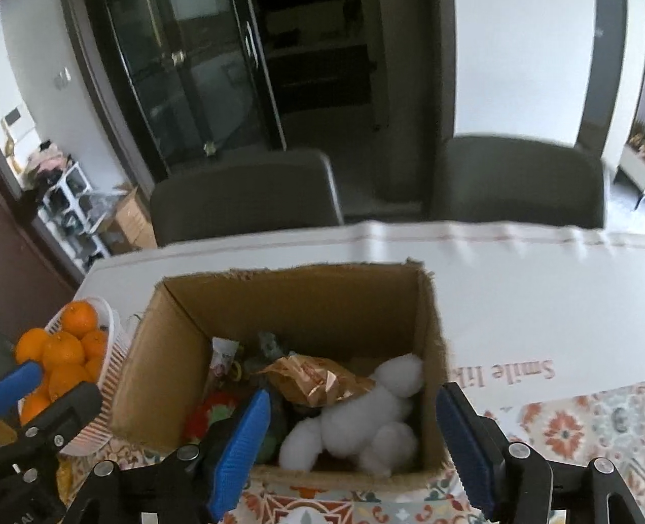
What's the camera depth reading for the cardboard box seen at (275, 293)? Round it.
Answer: 0.25 metres
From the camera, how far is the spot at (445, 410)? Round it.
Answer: 0.09 metres
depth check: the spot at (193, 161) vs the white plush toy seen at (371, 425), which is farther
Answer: the spot at (193, 161)
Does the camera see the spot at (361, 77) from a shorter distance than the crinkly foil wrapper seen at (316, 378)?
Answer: nope
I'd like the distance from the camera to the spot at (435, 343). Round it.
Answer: 0.18 metres
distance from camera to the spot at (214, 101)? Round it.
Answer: 1.22 metres
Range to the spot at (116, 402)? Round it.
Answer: 0.18 metres
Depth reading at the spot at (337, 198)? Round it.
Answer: 0.49 metres
